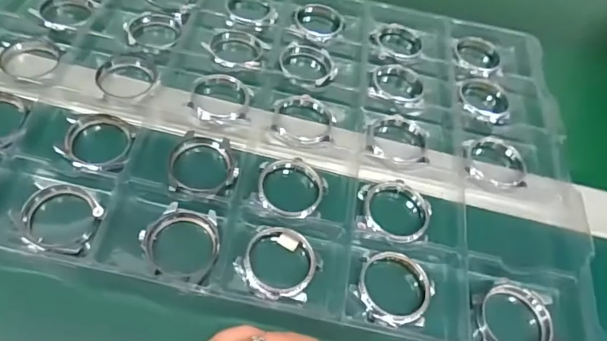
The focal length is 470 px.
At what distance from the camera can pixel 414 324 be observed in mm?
282

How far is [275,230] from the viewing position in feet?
0.970

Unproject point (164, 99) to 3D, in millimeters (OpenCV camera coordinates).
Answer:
(-102, -52, 340)

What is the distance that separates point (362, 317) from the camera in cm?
27.8

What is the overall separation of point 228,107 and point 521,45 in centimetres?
27.7

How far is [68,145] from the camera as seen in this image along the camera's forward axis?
0.305 m

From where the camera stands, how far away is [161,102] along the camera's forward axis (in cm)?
33.7

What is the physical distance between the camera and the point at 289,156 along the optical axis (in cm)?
33.5

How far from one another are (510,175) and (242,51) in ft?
0.763

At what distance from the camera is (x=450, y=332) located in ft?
0.938

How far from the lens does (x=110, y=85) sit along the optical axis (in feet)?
1.160

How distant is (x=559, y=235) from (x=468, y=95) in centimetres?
14.1

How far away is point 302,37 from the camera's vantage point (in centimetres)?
42.4

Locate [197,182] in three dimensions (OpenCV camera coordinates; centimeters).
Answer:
(-7.4, 0.8, 32.1)

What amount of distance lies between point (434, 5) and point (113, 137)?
2.266 feet

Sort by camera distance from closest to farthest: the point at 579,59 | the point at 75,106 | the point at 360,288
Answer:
1. the point at 360,288
2. the point at 75,106
3. the point at 579,59

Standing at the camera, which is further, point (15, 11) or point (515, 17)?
point (515, 17)

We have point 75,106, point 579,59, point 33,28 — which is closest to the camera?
point 75,106

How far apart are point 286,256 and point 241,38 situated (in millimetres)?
202

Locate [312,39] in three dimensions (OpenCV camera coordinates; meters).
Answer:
(0.007, -0.117, 0.433)

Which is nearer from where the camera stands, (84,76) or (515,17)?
(84,76)

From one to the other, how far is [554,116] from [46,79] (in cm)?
38.3

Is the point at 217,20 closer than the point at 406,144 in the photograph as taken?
No
